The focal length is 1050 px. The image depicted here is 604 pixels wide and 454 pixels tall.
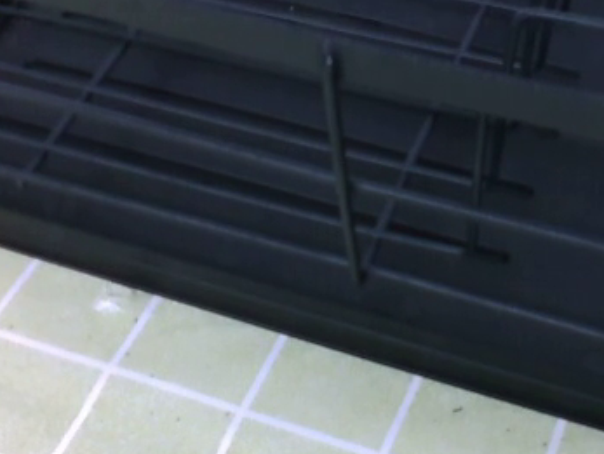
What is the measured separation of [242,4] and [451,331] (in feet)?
0.577

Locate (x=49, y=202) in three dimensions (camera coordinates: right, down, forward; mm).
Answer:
(-86, -8, 374)

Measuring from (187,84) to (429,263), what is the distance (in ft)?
0.404

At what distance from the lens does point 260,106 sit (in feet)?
1.301

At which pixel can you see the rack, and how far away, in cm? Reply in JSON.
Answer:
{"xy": [449, 122], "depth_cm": 37.9}

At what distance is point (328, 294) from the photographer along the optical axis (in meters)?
0.340

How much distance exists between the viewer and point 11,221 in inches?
14.65

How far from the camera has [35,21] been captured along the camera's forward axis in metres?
0.436

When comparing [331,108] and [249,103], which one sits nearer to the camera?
[331,108]

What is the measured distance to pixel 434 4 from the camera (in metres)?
0.423

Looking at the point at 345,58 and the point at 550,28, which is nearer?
the point at 345,58

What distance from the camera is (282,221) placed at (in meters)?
0.362

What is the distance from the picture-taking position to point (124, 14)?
0.272m

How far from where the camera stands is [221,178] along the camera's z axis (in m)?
0.377

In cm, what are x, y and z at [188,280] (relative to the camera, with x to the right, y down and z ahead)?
(-3.7, 1.8, 35.2)

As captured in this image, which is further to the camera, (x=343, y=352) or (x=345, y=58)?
(x=343, y=352)

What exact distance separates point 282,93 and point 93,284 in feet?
0.328

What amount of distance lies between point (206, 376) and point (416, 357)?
0.222ft
